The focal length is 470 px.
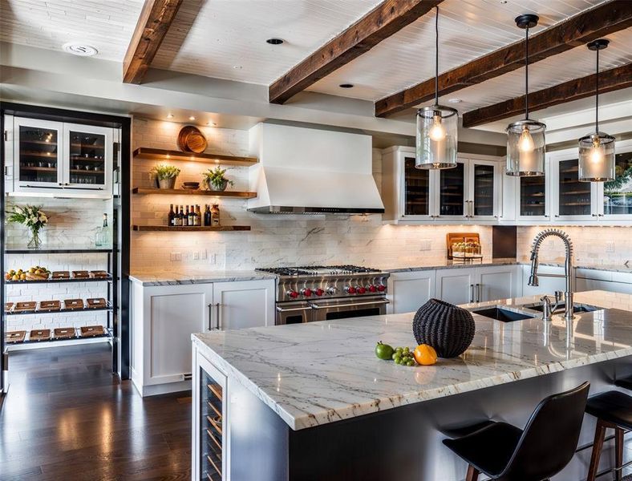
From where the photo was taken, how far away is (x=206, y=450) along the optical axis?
2.19 metres

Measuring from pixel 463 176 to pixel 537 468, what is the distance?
15.4 ft

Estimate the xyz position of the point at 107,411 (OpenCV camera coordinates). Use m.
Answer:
(-1.54, 1.27, 3.51)

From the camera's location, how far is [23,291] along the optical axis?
16.6ft

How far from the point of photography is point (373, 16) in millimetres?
2803

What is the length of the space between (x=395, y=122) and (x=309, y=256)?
1.73m

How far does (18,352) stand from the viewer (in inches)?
198

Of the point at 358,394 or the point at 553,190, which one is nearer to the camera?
the point at 358,394

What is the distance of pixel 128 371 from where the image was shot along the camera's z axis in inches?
167

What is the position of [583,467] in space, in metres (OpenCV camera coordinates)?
(1.36, 1.16, 2.42)

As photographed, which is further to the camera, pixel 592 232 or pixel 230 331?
pixel 592 232

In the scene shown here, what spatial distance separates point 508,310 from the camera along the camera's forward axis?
3.12 metres

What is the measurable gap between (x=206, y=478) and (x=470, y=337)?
1.35m

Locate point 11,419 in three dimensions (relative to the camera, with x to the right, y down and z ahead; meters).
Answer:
(-2.12, 1.25, 3.30)

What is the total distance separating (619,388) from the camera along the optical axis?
2.56 m

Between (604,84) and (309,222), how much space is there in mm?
3002

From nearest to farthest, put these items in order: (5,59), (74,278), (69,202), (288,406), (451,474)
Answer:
(288,406) < (451,474) < (5,59) < (74,278) < (69,202)

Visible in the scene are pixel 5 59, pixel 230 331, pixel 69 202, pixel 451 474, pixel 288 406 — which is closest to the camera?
pixel 288 406

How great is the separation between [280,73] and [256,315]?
209cm

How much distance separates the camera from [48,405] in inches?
141

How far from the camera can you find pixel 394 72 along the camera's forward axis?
395 centimetres

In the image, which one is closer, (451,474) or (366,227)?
(451,474)

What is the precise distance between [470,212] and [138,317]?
13.4 ft
